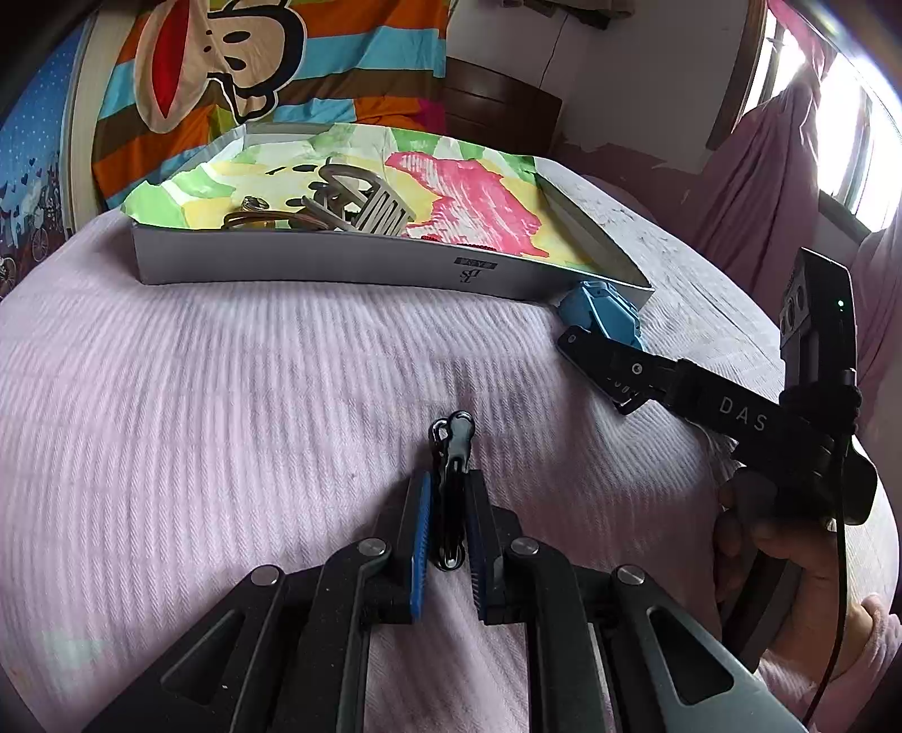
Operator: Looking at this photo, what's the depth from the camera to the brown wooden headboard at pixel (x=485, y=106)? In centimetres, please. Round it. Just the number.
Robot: 116
